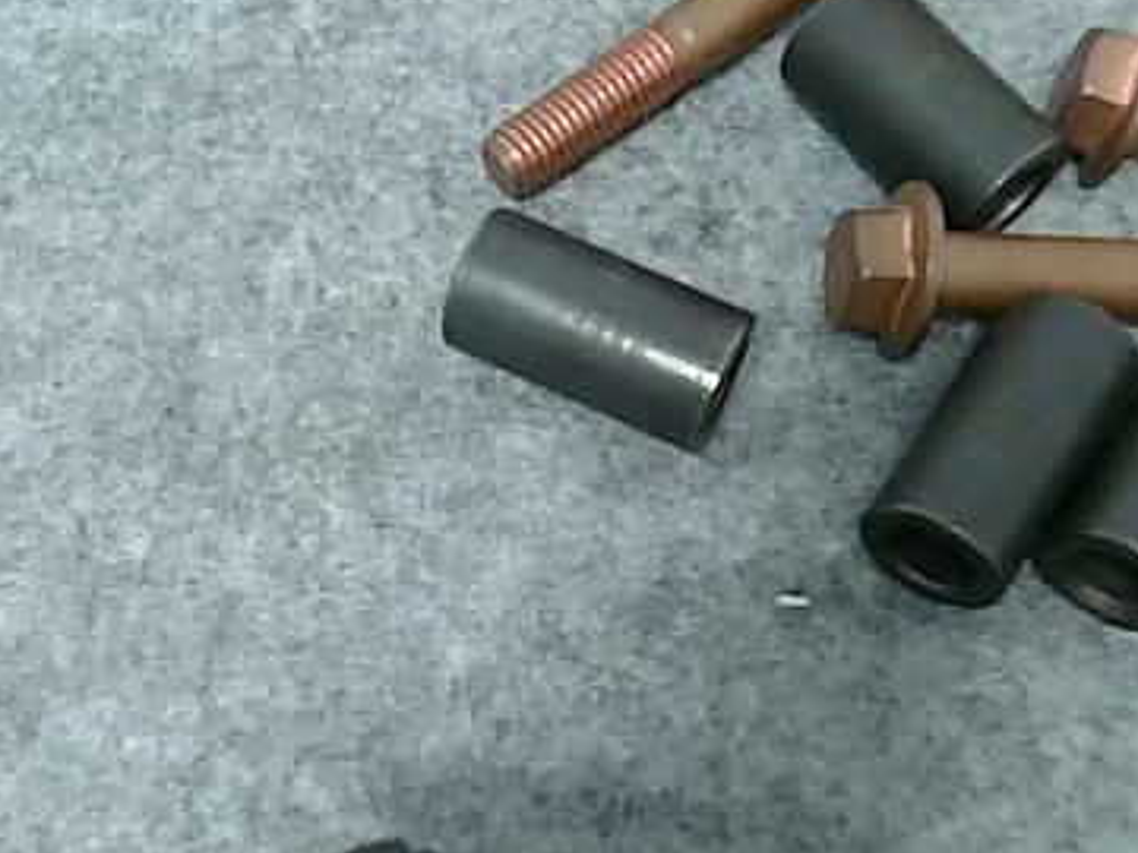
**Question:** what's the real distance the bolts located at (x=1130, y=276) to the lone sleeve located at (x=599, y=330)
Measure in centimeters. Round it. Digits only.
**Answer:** 6

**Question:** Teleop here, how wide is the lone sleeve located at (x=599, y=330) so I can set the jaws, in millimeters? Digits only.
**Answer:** 17

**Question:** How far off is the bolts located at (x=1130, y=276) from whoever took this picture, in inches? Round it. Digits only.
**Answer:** 7

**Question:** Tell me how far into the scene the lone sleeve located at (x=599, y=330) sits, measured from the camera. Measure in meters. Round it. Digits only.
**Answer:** 0.16

